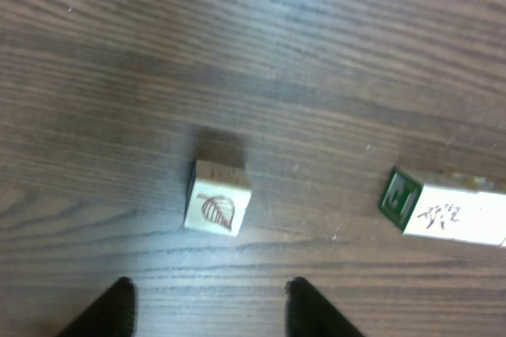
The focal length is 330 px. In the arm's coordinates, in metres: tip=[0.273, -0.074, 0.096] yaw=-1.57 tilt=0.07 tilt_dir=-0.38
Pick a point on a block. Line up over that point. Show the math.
Block: at (220, 191)
Spot straight below the gripper: (201, 190)
Gap right in the picture ≈ 0.009 m
Gap up in the picture ≈ -0.001 m
Picture right, in the arm's axes = (cos(yaw), sin(yaw)) = (cos(-1.57), sin(-1.57)) = (0.001, -1.000)
Picture up, in the arm's axes = (-sin(yaw), cos(yaw)) = (1.000, 0.001)
Move = gap right × picture right + gap up × picture up = 0.009 × (0.001, -1.000) + (-0.001) × (1.000, 0.001) = (-0.001, -0.009) m
Goal = tip + move = (0.273, -0.074) + (-0.001, -0.009) = (0.272, -0.083) m
Length of the move = √((-0.001)² + (-0.009)²) = 0.009 m
Lined up before moving (within 0.02 m)? 0.009 < 0.02, so yes
